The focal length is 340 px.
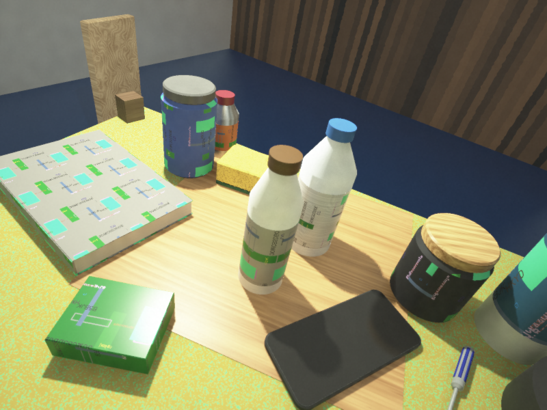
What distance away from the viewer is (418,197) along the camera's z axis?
203.3 cm

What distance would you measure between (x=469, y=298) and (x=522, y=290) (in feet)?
0.156

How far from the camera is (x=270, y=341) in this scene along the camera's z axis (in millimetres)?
332

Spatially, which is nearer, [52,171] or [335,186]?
[335,186]

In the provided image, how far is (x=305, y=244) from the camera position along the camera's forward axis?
16.81 inches

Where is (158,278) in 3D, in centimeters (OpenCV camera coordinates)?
(-12.7, 8.1, 37.7)

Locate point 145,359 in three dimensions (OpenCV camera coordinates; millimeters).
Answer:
(-105, 128, 282)

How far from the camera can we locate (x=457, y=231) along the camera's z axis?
0.360 meters

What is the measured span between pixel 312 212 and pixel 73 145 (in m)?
0.370

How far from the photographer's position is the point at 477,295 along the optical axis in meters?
0.435

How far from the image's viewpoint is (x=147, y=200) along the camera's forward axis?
1.433ft

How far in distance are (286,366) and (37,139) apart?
209.8 centimetres

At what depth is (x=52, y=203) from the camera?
1.332ft

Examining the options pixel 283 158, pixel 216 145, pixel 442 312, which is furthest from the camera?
pixel 216 145

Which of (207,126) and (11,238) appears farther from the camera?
(207,126)

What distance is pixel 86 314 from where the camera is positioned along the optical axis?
0.303 m

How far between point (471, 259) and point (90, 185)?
0.450 metres
